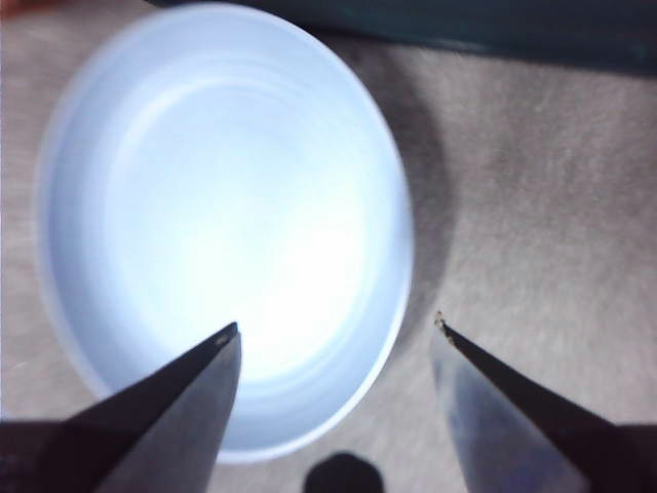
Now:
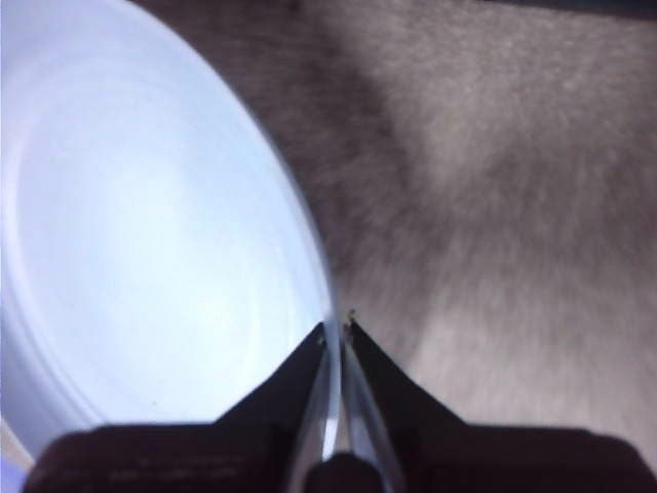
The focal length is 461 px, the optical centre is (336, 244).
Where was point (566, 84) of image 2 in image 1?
[536, 108]
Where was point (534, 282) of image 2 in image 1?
[520, 243]
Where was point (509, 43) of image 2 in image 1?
[499, 83]
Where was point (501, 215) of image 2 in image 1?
[496, 196]
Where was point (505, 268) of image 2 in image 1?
[500, 234]
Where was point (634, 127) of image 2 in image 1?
[581, 135]
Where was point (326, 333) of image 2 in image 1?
on the gripper
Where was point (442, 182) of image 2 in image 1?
[455, 174]
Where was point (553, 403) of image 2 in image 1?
[537, 334]
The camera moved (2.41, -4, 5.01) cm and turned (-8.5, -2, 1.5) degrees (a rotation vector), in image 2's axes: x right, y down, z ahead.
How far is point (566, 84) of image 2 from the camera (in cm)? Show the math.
Same point in image 1: (536, 108)
Lens distortion: small
Without the rotation = (536, 108) rotated by (8.5, 2, -1.5) degrees = (563, 21)
Disparity in y = 21 - 84 = -63 px
Pixels from centre = 21 - 244 = -223 px
Depth = (focal length * move down - pixels from centre * move ahead) / disparity = (461 * (-4) - (-223) * 5.01) / (-63) = (-1844 - (-1117.23)) / (-63) = -726.77 / (-63) = 11.5 cm
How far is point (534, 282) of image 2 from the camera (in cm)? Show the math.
Same point in image 1: (520, 243)
Lens distortion: small
Without the rotation = (520, 243) rotated by (8.5, 2, -1.5) degrees = (540, 168)
Disparity in y = 168 - 282 = -114 px
Pixels from centre = 168 - 244 = -76 px
Depth = (focal length * move down - pixels from centre * move ahead) / disparity = (461 * (-4) - (-76) * 5.01) / (-114) = (-1844 - (-380.76)) / (-114) = -1463.24 / (-114) = 12.8 cm
